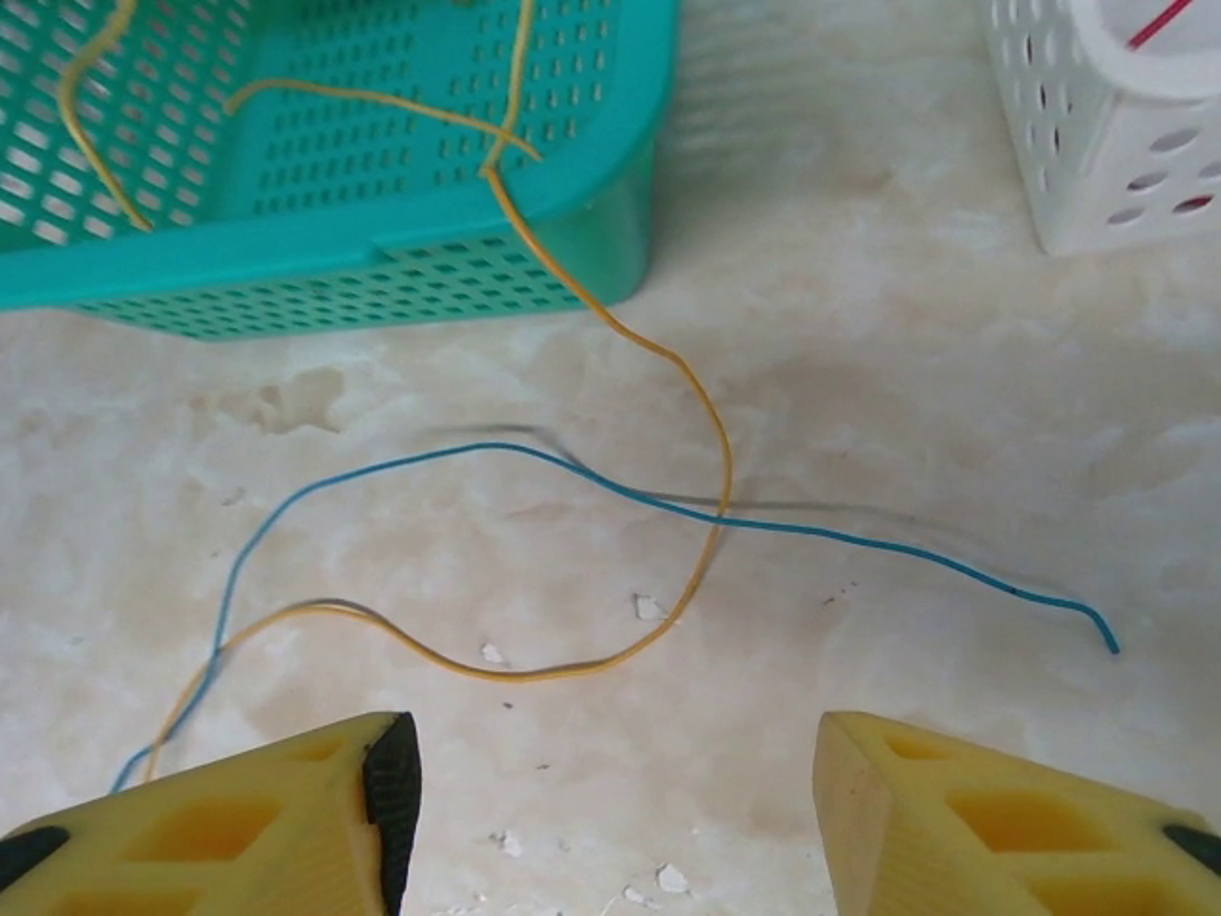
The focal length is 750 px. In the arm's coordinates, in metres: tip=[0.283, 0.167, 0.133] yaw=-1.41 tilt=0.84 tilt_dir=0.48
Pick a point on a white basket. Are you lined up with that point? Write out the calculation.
White basket: pixel (1113, 124)
Where the gripper would land, going straight down: (760, 738)
Gap right in the picture ≈ 0.091 m
Gap up in the picture ≈ 0.120 m
Picture right, in the arm's axes = (cos(yaw), sin(yaw)) = (cos(-1.41), sin(-1.41)) = (0.160, -0.987)
Picture up, in the arm's axes = (-sin(yaw), cos(yaw)) = (0.987, 0.160)
Move = gap right · picture right + gap up · picture up = 0.091 · (0.160, -0.987) + 0.120 · (0.987, 0.160) = (0.133, -0.071) m
Target = tip + move = (0.283, 0.167) + (0.133, -0.071) = (0.416, 0.096) m
Length of the move = √(0.133² + (-0.071)²) = 0.151 m
Lined up (within 0.02 m)? 0.151 ≥ 0.02, so no
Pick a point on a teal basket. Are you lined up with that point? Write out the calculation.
Teal basket: pixel (294, 249)
Where the gripper would land, going straight down: (760, 738)
Gap right in the picture ≈ -0.078 m
Gap up in the picture ≈ 0.101 m
Picture right, in the arm's axes = (cos(yaw), sin(yaw)) = (cos(-1.41), sin(-1.41)) = (0.160, -0.987)
Picture up, in the arm's axes = (-sin(yaw), cos(yaw)) = (0.987, 0.160)
Move = gap right · picture right + gap up · picture up = -0.078 · (0.160, -0.987) + 0.101 · (0.987, 0.160) = (0.087, 0.093) m
Target = tip + move = (0.283, 0.167) + (0.087, 0.093) = (0.370, 0.260) m
Length of the move = √(0.087² + 0.093²) = 0.127 m
Lined up (within 0.02 m)? 0.127 ≥ 0.02, so no
